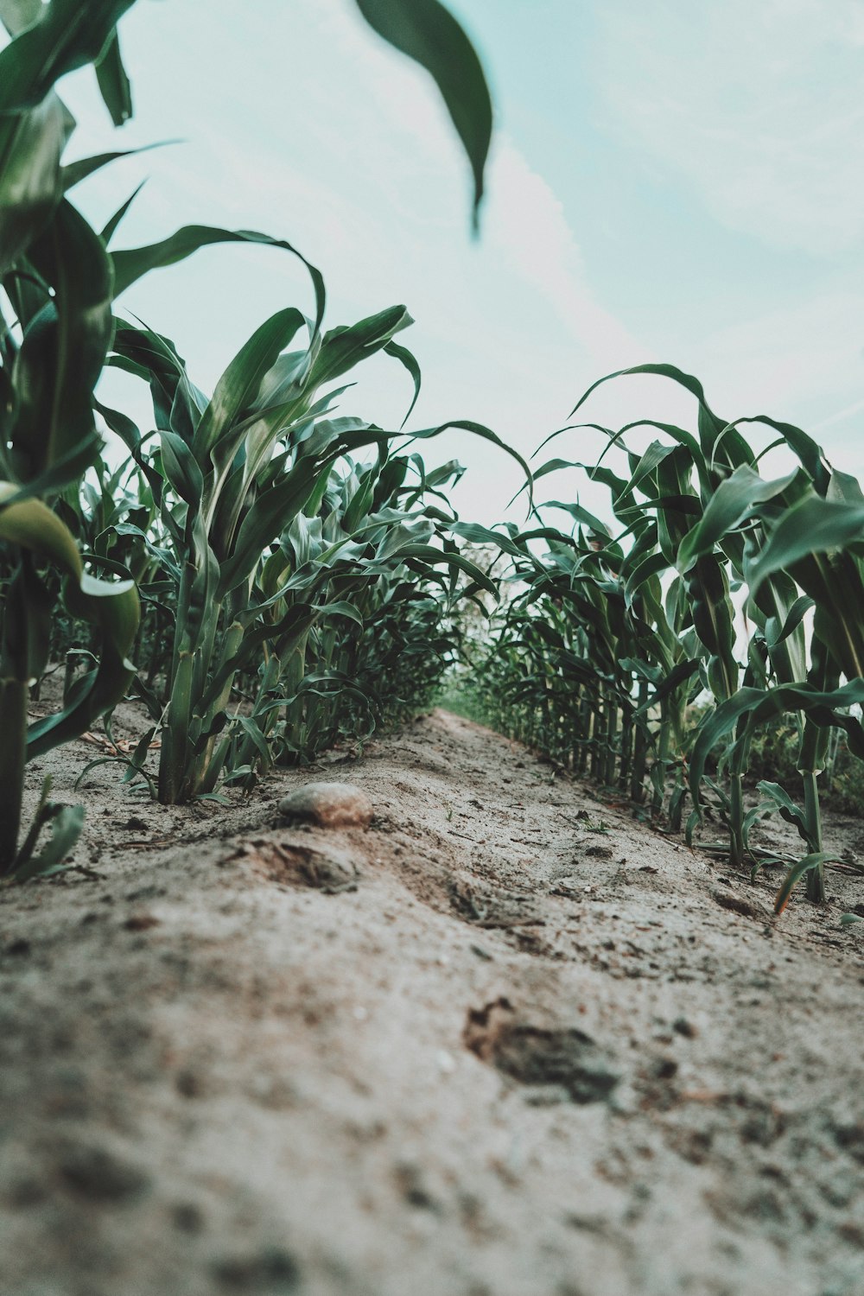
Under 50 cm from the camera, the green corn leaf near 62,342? No.
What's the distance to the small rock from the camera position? 75.3 cm.
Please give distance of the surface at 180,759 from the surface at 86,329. 52.5 cm.
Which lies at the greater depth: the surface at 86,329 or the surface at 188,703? The surface at 188,703.
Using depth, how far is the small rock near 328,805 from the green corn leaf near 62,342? 42.2 cm.
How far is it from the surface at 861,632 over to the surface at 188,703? 72.4 cm.
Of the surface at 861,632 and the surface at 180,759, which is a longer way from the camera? The surface at 180,759.
